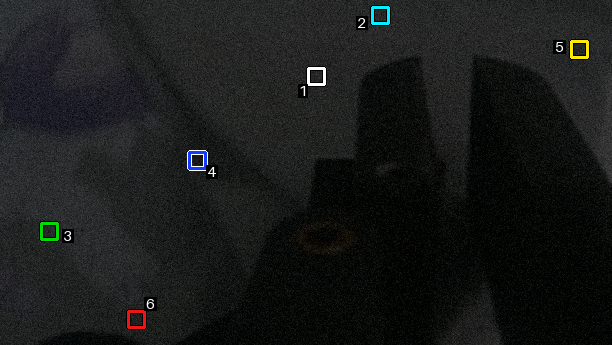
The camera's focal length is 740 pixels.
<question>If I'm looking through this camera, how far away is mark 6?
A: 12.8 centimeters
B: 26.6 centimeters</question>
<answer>A</answer>
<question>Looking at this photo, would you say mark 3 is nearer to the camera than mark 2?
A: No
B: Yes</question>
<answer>B</answer>
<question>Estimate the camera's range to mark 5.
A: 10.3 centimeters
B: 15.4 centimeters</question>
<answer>B</answer>
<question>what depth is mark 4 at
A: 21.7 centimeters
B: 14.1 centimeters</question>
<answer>B</answer>
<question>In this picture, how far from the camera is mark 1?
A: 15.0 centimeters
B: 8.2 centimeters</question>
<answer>A</answer>
